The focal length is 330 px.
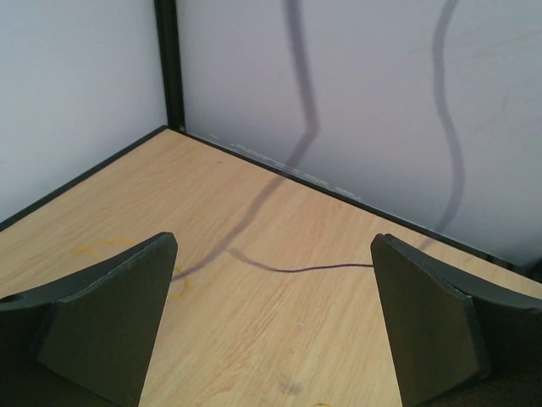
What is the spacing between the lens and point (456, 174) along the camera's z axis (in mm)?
509

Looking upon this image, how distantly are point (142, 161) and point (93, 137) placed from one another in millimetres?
89

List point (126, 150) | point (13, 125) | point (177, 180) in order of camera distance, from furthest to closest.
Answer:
1. point (126, 150)
2. point (177, 180)
3. point (13, 125)

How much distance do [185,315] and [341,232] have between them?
0.832 ft

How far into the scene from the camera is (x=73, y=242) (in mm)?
444

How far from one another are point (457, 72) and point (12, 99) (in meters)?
0.585

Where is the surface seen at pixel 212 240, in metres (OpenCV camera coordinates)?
(-0.084, 0.051, 0.470)

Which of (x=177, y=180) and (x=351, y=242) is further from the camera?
(x=177, y=180)

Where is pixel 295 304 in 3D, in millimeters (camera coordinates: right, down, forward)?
(30, 124, 409)

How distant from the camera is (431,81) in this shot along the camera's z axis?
0.451 metres

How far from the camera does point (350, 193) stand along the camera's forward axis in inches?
24.79

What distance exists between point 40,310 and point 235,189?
490 mm

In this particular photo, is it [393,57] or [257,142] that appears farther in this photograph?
[257,142]

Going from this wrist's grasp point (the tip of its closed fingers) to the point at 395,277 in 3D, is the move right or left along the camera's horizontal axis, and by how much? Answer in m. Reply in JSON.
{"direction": "right", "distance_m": 0.051}

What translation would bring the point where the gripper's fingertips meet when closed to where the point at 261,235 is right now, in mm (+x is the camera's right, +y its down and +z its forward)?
(-8, 27, 336)

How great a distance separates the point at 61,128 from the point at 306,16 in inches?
16.01

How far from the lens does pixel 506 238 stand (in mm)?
529

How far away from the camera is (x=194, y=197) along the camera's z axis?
0.530 meters

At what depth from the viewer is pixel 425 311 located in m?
0.095

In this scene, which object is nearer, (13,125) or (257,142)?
(13,125)

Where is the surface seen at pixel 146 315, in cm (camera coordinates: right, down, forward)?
(-4.4, 3.9, 11.6)

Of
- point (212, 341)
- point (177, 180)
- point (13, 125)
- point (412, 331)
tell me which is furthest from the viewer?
point (177, 180)

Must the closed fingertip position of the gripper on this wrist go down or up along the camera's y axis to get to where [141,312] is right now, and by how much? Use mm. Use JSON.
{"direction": "down", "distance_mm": 18}

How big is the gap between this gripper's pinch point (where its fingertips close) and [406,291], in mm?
66

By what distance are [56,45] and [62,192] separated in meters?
0.211

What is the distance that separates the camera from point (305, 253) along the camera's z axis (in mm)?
468

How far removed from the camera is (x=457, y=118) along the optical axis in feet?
1.516
